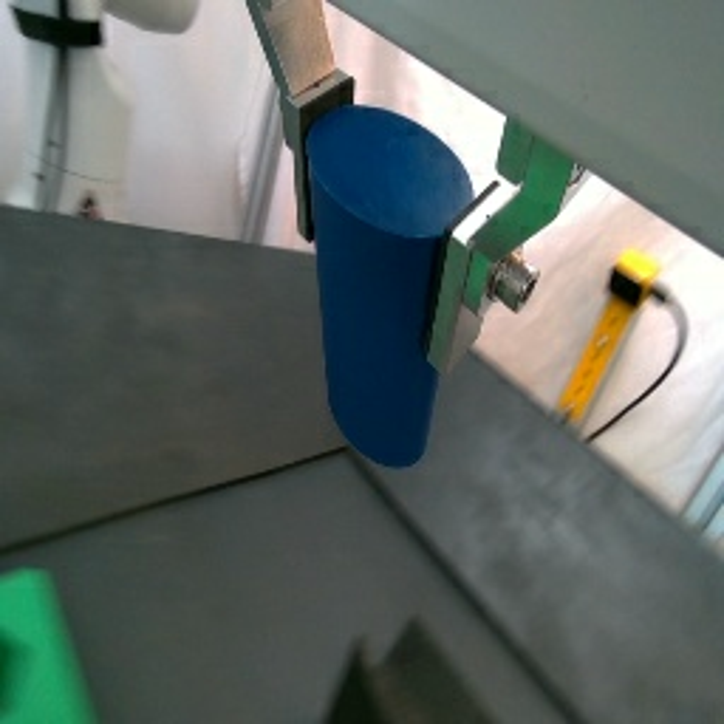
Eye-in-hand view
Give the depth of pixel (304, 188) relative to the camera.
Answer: About 0.137 meters.
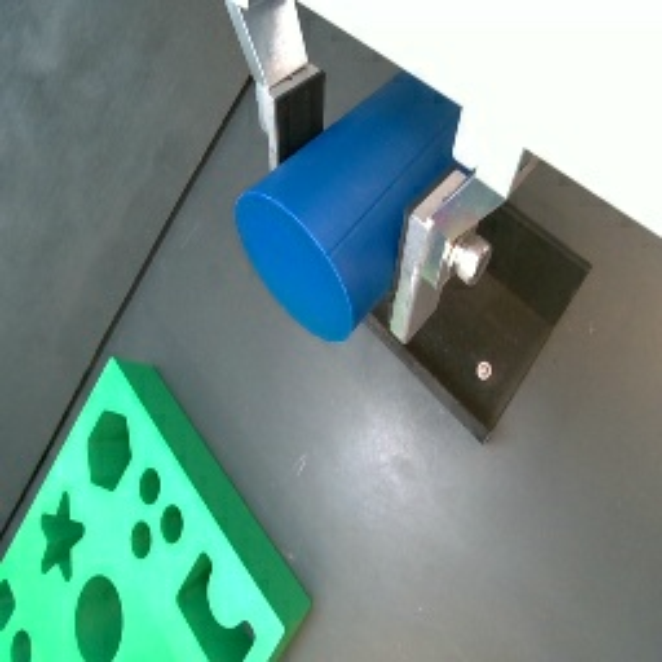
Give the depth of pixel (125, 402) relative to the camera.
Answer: About 0.345 meters.
